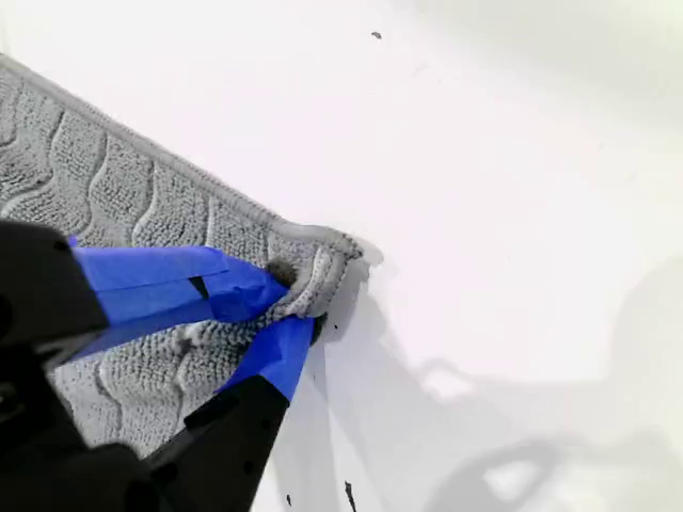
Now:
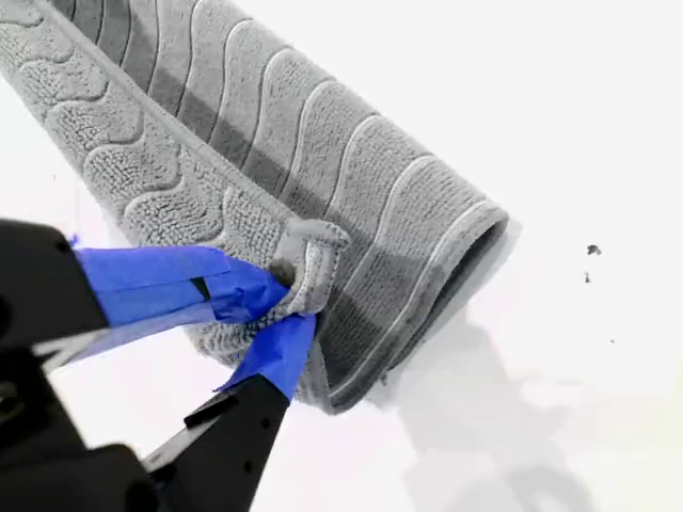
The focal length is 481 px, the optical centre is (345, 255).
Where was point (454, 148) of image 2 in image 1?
out of view
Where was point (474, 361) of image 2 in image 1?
out of view
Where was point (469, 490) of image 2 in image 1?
out of view
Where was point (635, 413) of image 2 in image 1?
out of view
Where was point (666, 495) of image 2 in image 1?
out of view
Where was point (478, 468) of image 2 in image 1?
out of view
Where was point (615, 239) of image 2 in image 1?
out of view
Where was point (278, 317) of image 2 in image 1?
moved
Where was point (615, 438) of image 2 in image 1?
out of view
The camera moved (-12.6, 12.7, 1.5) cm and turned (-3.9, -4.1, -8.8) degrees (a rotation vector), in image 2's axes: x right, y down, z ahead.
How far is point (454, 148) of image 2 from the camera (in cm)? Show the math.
Match in image 1: out of view, so can't triangulate
Depth by eye ≈ 16.3 cm
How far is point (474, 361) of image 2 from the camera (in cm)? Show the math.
Match in image 1: out of view, so can't triangulate
Depth by eye ≈ 17.1 cm
